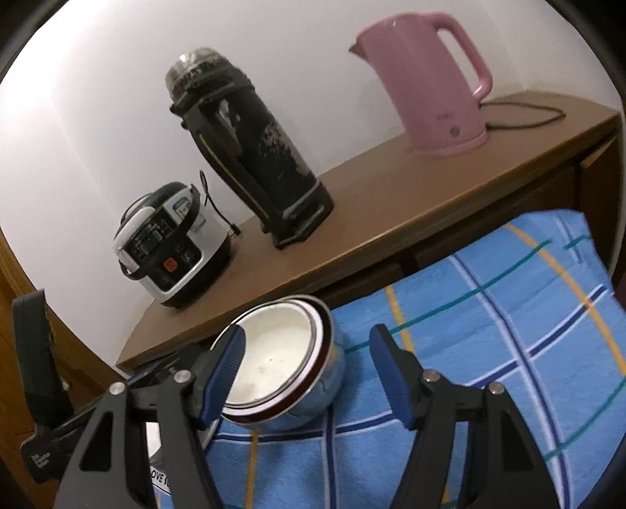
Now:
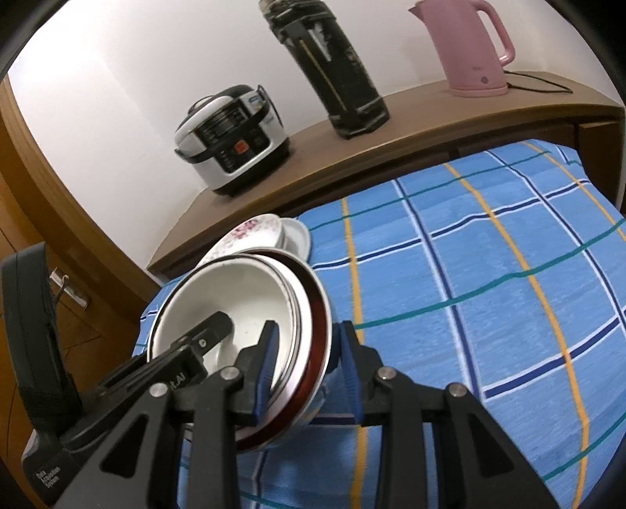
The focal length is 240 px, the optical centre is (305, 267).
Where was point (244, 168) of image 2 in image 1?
[177, 287]
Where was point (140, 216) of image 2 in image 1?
[105, 311]
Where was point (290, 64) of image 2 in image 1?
hidden
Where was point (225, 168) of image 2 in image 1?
[160, 286]
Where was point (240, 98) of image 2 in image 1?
[163, 206]
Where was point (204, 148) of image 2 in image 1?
[137, 266]
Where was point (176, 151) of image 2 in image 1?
[119, 261]
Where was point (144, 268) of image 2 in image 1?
[112, 365]
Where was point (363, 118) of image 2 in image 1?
[292, 223]
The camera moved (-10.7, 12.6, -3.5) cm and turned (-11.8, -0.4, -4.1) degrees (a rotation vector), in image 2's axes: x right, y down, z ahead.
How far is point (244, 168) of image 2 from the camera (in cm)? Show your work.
In image 1: (177, 287)
Lens distortion: too large to triangulate
Estimated depth ≈ 41.4 cm
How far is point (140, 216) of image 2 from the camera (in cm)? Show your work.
In image 1: (105, 311)
Lens distortion: too large to triangulate
Estimated depth ≈ 54.7 cm
